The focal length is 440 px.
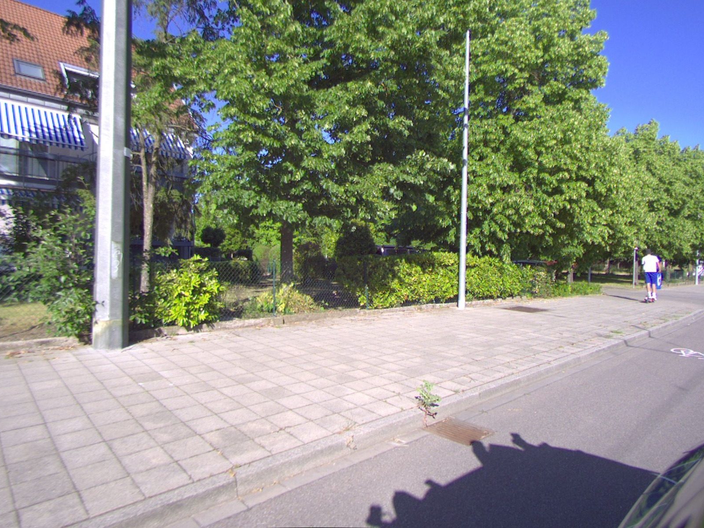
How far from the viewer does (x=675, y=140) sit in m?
27.1

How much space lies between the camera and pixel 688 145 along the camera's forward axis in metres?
32.2

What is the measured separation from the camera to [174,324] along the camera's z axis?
283 inches

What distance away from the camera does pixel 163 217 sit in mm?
11908

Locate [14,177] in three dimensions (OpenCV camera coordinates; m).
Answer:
(-11.28, -2.80, 13.84)

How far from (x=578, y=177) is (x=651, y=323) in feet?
20.5

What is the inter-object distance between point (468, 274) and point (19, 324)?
415 inches

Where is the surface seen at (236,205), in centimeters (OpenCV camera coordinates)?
(-216, -105, 804)

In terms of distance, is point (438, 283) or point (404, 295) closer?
point (404, 295)

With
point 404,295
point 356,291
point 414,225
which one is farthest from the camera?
point 414,225

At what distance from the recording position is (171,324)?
23.6ft

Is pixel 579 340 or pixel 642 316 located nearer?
pixel 579 340

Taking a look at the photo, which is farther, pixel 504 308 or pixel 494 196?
pixel 494 196

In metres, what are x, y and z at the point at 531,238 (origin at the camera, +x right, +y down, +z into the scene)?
(5.76, -0.80, 14.48)

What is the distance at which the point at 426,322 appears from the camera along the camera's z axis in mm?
8961

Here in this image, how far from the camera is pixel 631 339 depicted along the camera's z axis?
343 inches

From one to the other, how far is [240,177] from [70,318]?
10.9 ft

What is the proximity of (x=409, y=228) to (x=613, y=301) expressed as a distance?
729 cm

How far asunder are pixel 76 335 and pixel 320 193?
4.31m

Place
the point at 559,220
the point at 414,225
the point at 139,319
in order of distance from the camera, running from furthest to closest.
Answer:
the point at 559,220
the point at 414,225
the point at 139,319

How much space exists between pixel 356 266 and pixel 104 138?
5899 mm

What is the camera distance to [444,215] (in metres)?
13.0

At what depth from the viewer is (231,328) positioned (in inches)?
289
